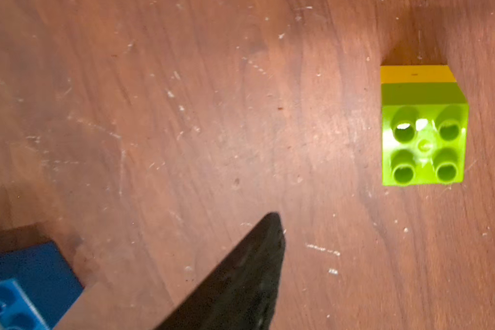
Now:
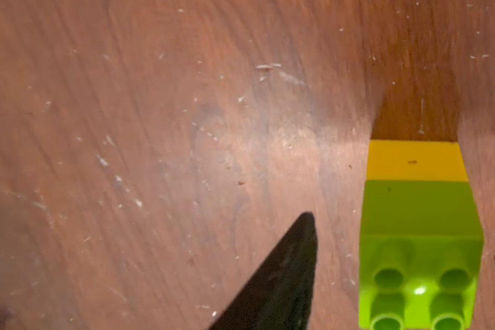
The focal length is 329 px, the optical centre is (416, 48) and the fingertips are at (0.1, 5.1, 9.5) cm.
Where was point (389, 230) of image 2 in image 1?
[401, 102]
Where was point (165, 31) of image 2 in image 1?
out of view
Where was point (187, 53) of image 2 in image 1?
[241, 0]
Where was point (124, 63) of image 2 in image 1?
[192, 10]
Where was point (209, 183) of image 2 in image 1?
[254, 109]
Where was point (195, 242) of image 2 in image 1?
[241, 163]
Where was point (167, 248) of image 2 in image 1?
[217, 170]
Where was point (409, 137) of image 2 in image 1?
[410, 62]
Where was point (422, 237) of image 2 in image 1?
[425, 106]
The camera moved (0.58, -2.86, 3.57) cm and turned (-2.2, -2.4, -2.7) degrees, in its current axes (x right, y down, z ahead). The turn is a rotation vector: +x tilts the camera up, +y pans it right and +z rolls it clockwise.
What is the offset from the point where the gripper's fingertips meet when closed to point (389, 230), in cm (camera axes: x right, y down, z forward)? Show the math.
Same point in image 1: (401, 102)
Lens distortion: small
Corrected for the turn = (401, 102) rotated by (2.2, 2.4, 2.7) degrees = (413, 89)
Parallax in y = 89 − 230 = -141 px
Pixels from centre = 89 − 48 = 41 px
Depth = (focal length × move down − pixels from centre × move ahead) ÷ parallax = (329 × (-2.86) − 41 × 3.57) ÷ (-141) = (-940.94 − 146.37) ÷ (-141) = -1087.31 ÷ (-141) = 7.7 cm
Right of the camera ≈ -0.6 cm
Down from the camera ≈ 4.0 cm
From the fingertips = (right, down, depth) − fingertips = (-0.6, 4.0, 7.7) − (0.1, 5.1, 9.5) = (-0.7, -1.1, -1.8) cm
Would the fingertips close on that exact spot? maybe
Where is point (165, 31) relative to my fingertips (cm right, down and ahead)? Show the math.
Same point in image 1: out of view, so can't triangulate
Depth ≈ 10.1 cm
Right of the camera = (x − centre x) × depth ÷ focal length = (165 − 416) × 10.1 ÷ 329 = -7.7 cm
Down from the camera = (y − centre y) × depth ÷ focal length = (31 − 48) × 10.1 ÷ 329 = -0.5 cm
From the fingertips = (right, down, depth) − fingertips = (-7.7, -0.5, 10.1) − (0.1, 5.1, 9.5) = (-7.8, -5.6, 0.6) cm
Would the fingertips close on that exact spot? no
